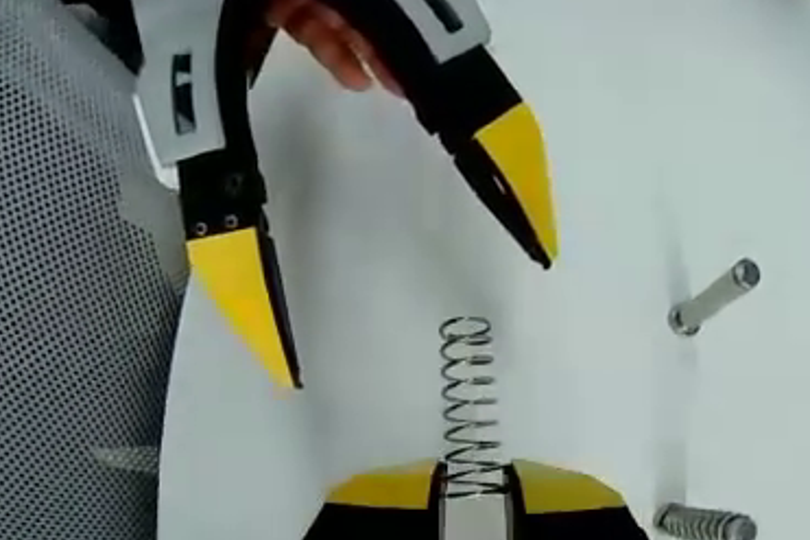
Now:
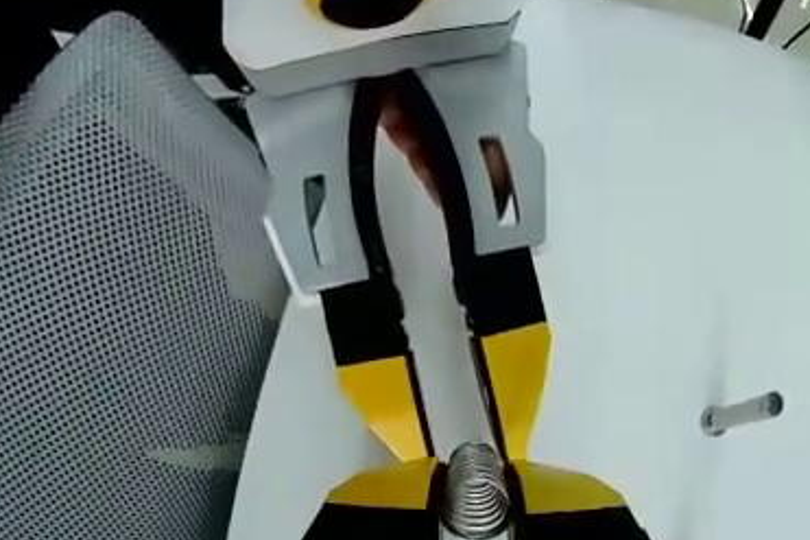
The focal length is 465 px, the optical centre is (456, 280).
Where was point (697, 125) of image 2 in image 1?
[616, 32]
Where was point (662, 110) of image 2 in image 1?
[577, 21]
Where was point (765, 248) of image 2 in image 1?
[706, 138]
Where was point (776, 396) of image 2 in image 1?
[749, 264]
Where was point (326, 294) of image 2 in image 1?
[183, 165]
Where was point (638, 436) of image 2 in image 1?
[595, 339]
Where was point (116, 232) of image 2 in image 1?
[14, 184]
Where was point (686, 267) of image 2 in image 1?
[622, 161]
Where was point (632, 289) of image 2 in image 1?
[564, 186]
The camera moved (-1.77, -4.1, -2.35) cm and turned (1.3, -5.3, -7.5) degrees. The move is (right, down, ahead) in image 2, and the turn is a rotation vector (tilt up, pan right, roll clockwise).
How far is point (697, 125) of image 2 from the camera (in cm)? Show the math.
In image 1: (616, 32)
Lens distortion: too large to triangulate
Depth by eye ≈ 31.9 cm
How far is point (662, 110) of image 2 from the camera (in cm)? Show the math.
In image 1: (577, 21)
Lens distortion: too large to triangulate
Depth by eye ≈ 32.5 cm
